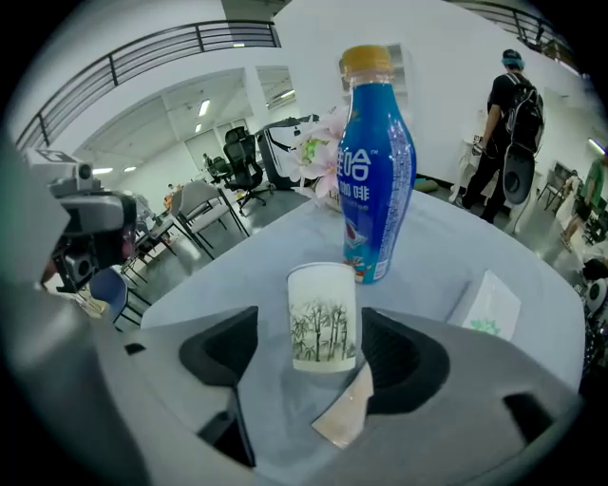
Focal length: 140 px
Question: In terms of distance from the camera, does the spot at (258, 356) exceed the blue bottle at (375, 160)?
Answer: Yes.

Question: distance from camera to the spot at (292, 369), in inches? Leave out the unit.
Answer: 4.9

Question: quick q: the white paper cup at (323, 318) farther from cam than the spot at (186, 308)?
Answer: No.

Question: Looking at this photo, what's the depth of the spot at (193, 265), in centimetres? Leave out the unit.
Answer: 155.3

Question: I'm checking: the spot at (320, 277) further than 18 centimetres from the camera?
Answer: No.

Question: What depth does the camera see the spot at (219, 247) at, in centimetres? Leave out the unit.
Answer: 167.7

